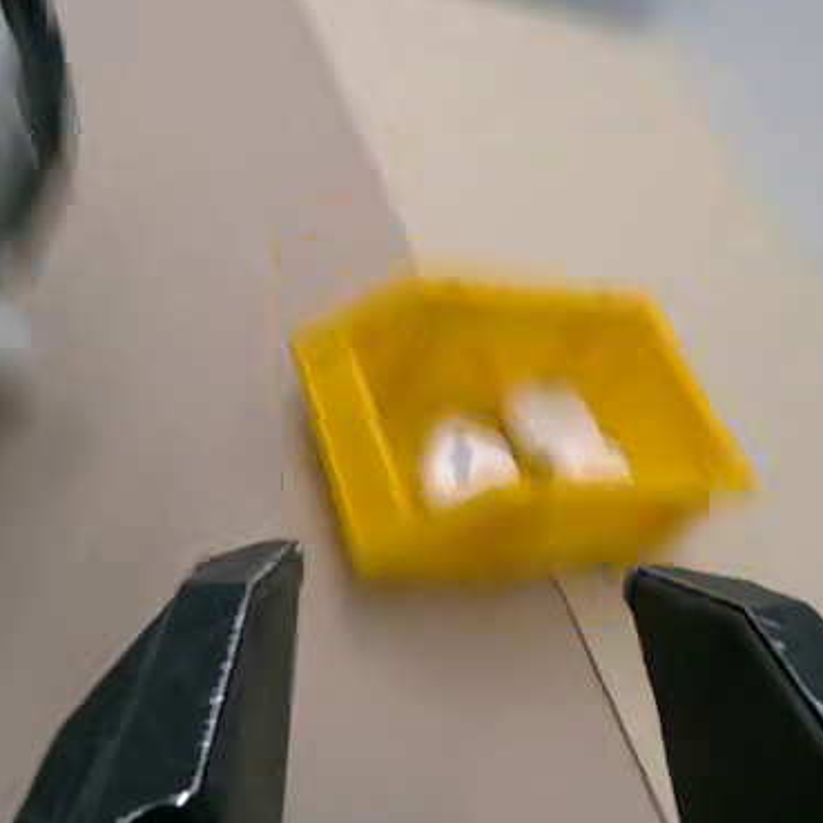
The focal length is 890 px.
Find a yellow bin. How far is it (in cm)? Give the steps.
Pixel: (431, 349)
Edges: (506, 286), (546, 573)
Size in pixels = sqrt((546 - 506)^2 + (573 - 286)^2) = 290 px
Real size: about 12.3 cm
Depth = focal length * real size / size in pixels = 890 * 12.3 / 290 = 37.7 cm
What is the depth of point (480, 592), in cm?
36.6
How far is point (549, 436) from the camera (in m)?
0.41
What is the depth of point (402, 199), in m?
0.51
